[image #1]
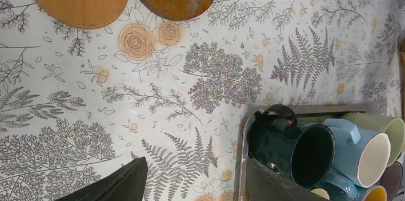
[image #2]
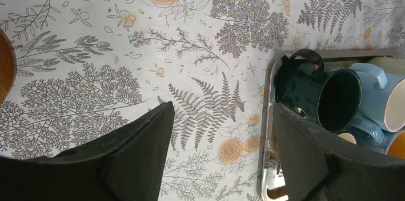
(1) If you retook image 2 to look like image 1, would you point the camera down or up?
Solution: Up.
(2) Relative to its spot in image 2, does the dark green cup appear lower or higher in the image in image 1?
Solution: Lower.
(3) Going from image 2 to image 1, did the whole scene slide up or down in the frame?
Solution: Down.
